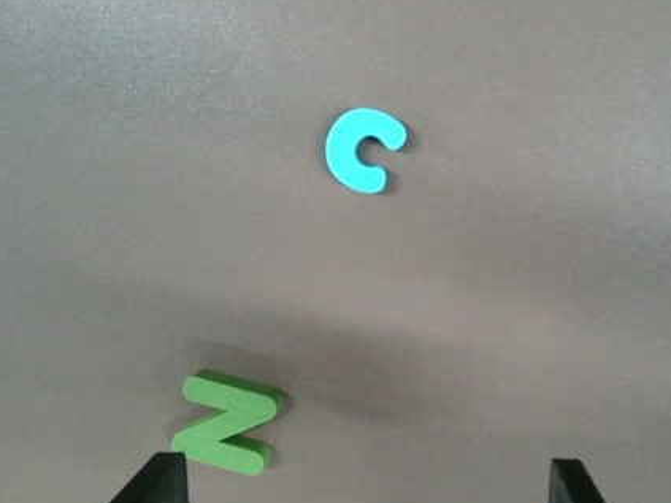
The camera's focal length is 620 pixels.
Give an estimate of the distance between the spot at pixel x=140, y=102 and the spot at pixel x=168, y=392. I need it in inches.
About 3.8 inches.
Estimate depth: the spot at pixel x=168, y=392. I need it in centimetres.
Roughly 21.7 centimetres.
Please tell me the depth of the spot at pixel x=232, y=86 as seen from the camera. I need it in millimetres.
Estimated at 195 millimetres.
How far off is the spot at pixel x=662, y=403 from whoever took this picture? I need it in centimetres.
The camera is 19.2 centimetres from the spot at pixel x=662, y=403.
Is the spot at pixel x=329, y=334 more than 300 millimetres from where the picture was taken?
No.
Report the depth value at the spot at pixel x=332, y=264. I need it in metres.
I'd estimate 0.200 metres.
